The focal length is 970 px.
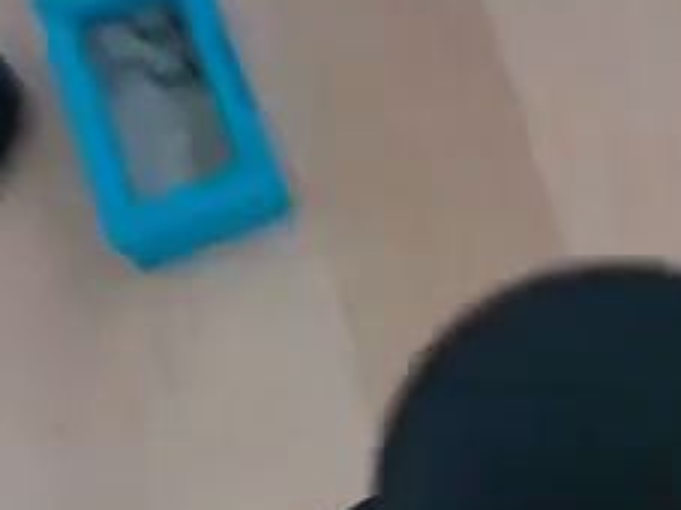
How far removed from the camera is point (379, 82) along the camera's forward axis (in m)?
0.22

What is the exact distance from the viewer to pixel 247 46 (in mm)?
229

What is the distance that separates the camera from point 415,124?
214 mm

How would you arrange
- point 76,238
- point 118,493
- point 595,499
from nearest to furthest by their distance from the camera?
point 595,499 < point 118,493 < point 76,238

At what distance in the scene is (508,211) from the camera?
20.3cm

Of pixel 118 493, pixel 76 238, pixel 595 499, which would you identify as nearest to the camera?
pixel 595 499

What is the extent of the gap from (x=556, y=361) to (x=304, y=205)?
128 mm

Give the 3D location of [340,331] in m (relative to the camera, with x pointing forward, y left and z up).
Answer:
(0.200, -0.001, -0.016)

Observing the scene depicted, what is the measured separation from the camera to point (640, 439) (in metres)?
0.08

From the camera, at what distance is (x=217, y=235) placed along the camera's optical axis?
207 millimetres

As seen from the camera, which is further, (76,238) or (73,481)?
(76,238)

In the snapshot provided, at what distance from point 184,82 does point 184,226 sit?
33mm

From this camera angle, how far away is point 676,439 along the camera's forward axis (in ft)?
0.27

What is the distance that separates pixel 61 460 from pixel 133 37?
0.289ft

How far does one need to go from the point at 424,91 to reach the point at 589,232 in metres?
0.05

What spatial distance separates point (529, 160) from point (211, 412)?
0.08m

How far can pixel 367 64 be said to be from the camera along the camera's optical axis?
0.728 feet

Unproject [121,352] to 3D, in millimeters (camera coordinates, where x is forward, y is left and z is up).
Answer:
(207, 43, -20)

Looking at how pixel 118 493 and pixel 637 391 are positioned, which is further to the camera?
pixel 118 493

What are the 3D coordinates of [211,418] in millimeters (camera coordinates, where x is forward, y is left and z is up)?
(198, 25, -33)

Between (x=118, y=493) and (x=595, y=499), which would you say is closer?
(x=595, y=499)

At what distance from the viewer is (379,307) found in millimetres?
200

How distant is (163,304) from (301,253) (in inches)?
1.17
